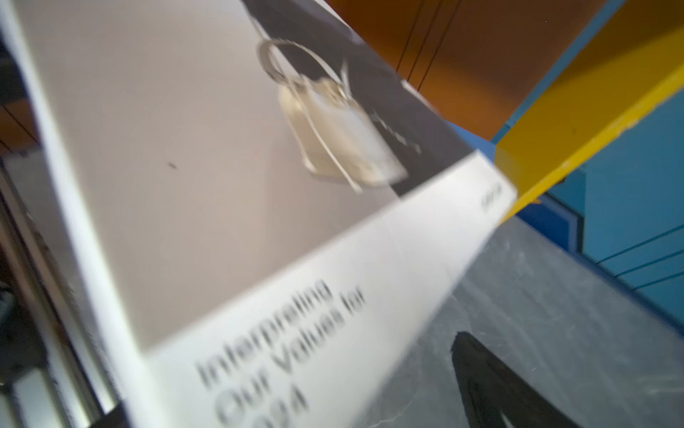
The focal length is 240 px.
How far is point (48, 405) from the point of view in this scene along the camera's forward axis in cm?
25.5

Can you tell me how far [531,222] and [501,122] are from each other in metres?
0.24

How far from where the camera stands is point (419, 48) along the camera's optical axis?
1.841 ft

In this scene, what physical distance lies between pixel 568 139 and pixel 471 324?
0.29 meters

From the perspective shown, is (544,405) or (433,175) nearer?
(544,405)

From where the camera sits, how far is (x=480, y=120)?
546mm

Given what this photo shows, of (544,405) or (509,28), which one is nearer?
(544,405)

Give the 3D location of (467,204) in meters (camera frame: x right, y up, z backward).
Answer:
(0.067, 0.001, -0.119)

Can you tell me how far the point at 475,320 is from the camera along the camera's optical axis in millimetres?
405

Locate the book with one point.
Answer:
(206,166)

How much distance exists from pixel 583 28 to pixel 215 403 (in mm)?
629

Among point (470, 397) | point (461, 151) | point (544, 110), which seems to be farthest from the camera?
point (544, 110)

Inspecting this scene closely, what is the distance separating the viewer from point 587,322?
449mm

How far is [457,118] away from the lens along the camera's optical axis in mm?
578

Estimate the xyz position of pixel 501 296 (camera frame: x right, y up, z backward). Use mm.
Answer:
(309, -154, -442)

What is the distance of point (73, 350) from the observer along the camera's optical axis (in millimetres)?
283

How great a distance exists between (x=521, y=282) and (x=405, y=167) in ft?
1.67

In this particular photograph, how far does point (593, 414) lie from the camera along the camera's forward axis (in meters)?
0.36
